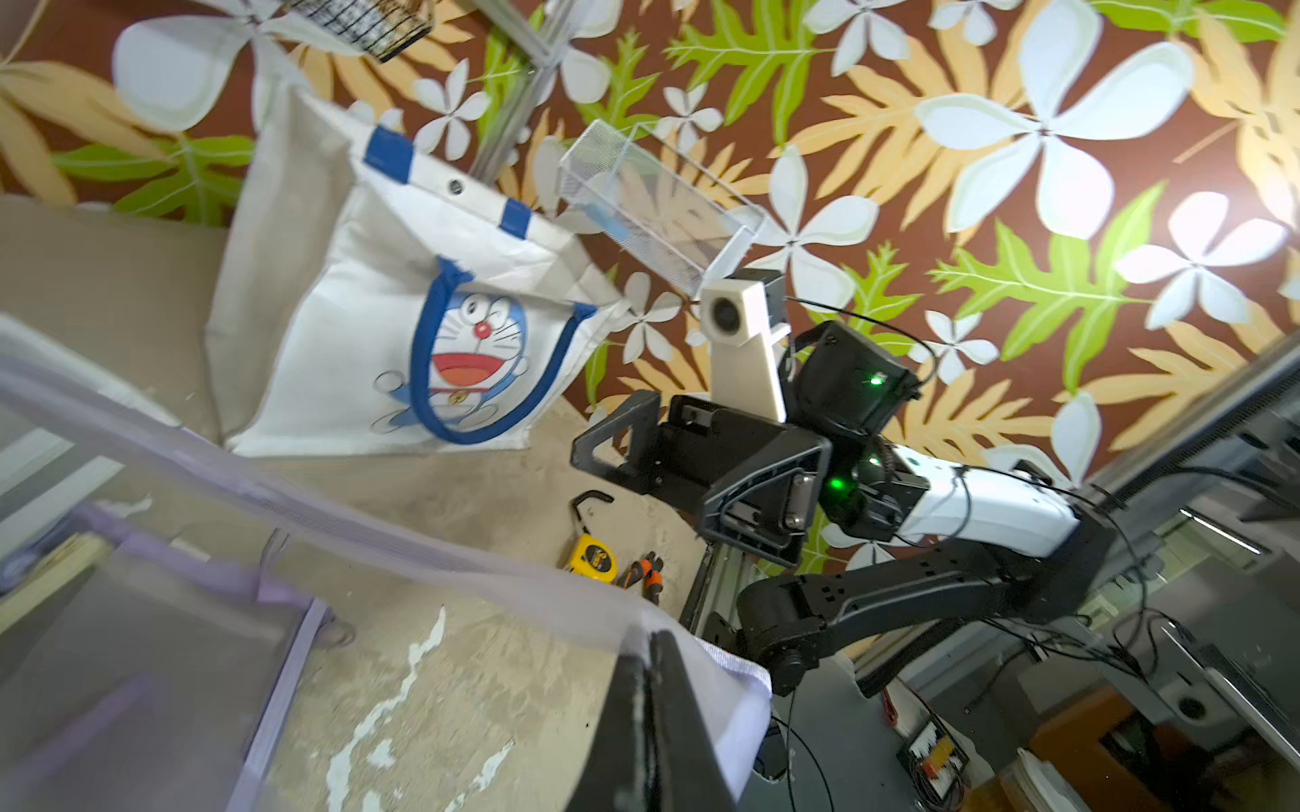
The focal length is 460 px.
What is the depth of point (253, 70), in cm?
48.3
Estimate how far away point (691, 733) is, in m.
0.067
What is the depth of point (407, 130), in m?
0.667
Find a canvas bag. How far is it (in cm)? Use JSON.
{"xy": [399, 283], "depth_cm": 34.9}
